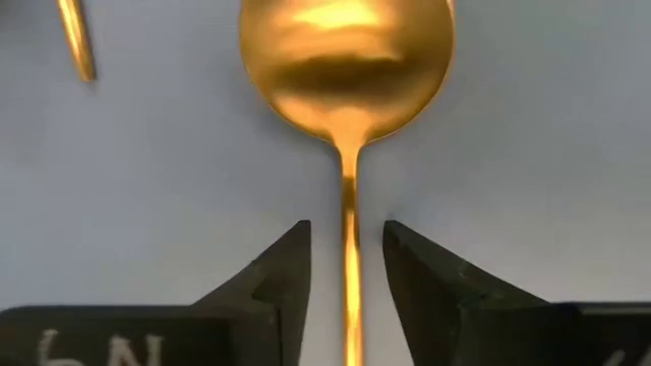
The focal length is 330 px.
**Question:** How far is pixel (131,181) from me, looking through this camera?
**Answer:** Around 0.108 metres.

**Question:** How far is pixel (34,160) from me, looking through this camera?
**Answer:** Around 0.112 metres.

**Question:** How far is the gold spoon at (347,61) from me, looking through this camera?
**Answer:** Around 0.087 metres.

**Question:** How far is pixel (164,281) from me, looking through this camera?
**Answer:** Around 0.122 metres.

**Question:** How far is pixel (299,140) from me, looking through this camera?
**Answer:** Around 0.094 metres.

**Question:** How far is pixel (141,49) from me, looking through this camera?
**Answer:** Around 0.092 metres.

